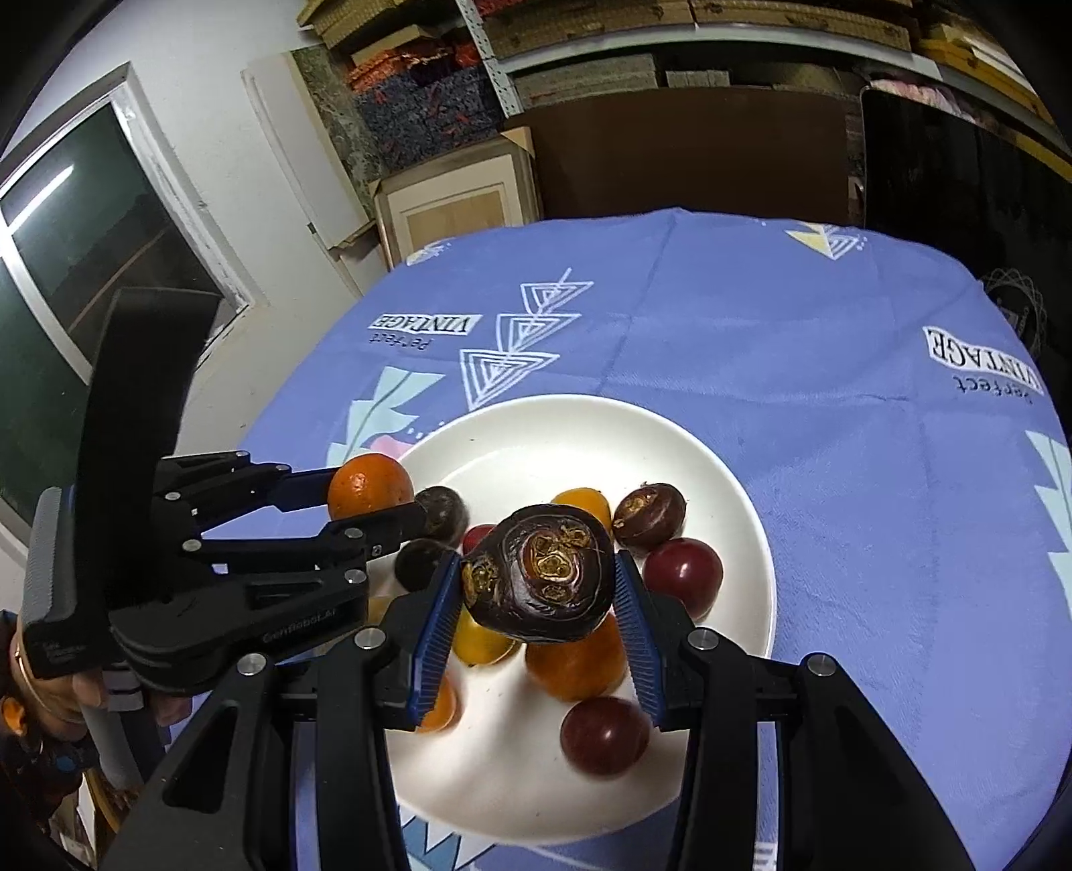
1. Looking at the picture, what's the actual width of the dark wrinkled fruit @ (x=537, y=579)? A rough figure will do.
Somewhere near 4 cm.
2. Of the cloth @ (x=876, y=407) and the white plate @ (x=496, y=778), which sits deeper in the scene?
The cloth, by depth.
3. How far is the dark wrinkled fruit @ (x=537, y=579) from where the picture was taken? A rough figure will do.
Close to 10 cm.
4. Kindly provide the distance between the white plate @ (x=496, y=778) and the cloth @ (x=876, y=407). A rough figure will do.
approx 33 cm
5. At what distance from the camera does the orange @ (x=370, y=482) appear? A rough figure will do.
I'd say 17 cm.
